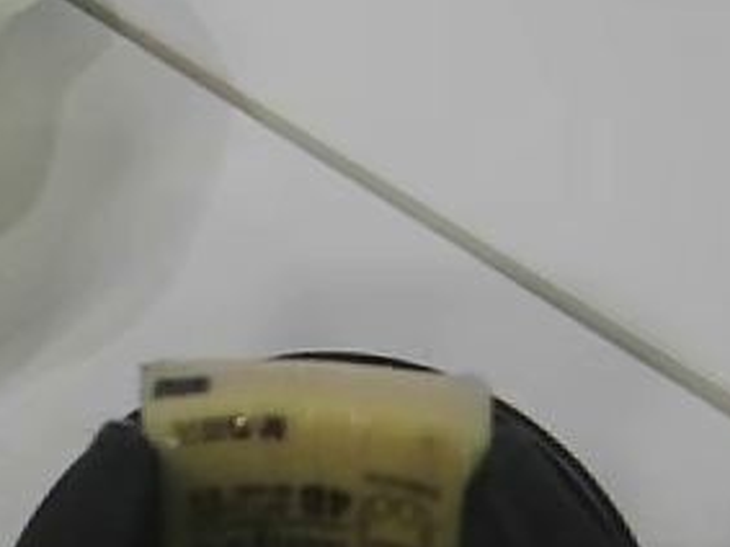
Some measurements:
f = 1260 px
Question: Could you estimate how far the surface at (695, 261) is from the camera? A rough figure will do.
Answer: The depth of the surface at (695, 261) is 324 mm.

Question: What's the camera depth reading for the surface at (163, 192)? A rough figure will do.
Answer: Looking through the camera, the surface at (163, 192) is about 340 mm away.

Question: I wonder if the surface at (21, 349) is further away from the camera than the surface at (620, 68). Return a boolean.
Answer: False

